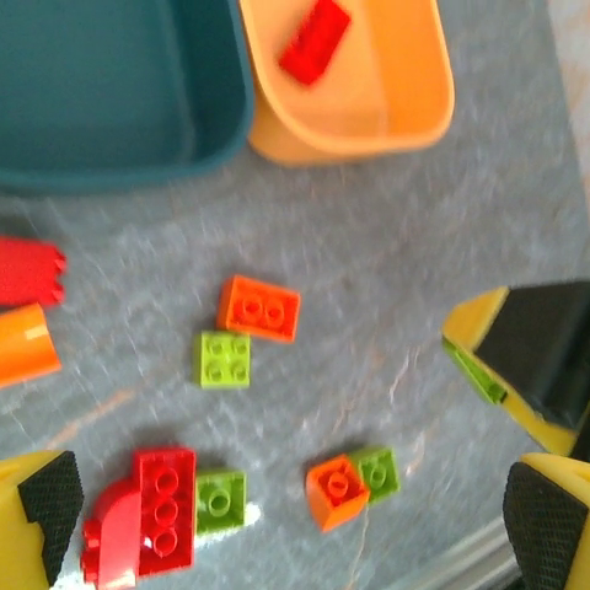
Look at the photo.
Turn this photo 90° to the right: does the green block @ x=223, y=353 end up below or above the orange brick @ x=337, y=494?
Above.

Which direction word would guide someone correctly about where the small red block @ x=10, y=271 is relative to the green block @ x=223, y=353, right or left?
Left.

Would tapping the small red block @ x=10, y=271 from the right move it closer to the middle of the image?
No.

